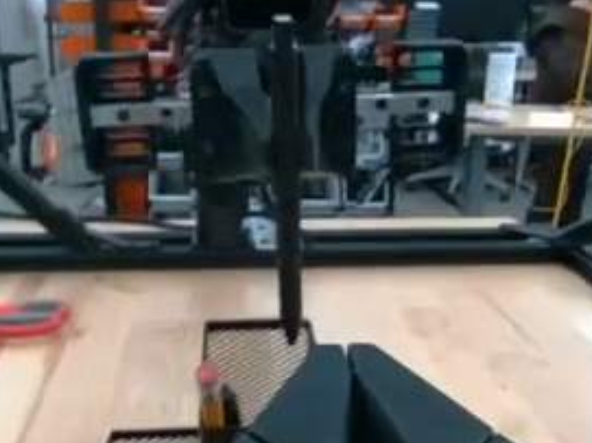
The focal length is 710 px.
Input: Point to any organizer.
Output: [208, 428]
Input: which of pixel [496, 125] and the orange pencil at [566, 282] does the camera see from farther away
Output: not visible
